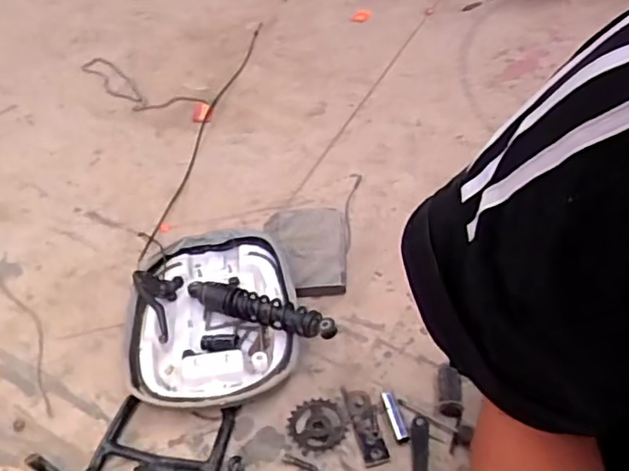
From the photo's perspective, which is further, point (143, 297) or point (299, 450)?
point (143, 297)

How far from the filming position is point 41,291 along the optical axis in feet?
3.601

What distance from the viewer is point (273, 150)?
137.2 centimetres

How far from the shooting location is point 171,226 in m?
1.185

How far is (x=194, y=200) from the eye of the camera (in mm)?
1239

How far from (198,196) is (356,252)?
0.356 metres

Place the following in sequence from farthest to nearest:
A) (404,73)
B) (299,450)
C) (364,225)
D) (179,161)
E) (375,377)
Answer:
(404,73), (179,161), (364,225), (375,377), (299,450)

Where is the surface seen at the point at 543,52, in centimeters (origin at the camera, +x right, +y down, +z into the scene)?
(60.7, -48.6, 163.7)

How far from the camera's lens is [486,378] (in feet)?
1.093

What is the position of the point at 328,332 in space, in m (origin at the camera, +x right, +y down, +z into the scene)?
(0.019, 0.137, 0.868)

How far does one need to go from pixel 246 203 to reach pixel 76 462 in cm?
57.7

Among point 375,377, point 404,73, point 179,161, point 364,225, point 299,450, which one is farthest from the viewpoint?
point 404,73

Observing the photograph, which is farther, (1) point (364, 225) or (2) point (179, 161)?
(2) point (179, 161)

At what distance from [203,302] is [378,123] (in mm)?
660

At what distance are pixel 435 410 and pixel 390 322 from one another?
6.77 inches

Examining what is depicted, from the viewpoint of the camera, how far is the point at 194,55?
5.672 feet

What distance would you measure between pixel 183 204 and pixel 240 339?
389mm

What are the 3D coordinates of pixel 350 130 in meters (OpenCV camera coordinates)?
(0.083, -0.243, 1.420)

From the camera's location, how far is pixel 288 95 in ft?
5.053

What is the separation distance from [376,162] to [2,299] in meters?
0.773

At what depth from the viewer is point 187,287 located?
1006 mm

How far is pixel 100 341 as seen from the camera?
3.295 feet

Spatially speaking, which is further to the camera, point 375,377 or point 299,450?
point 375,377
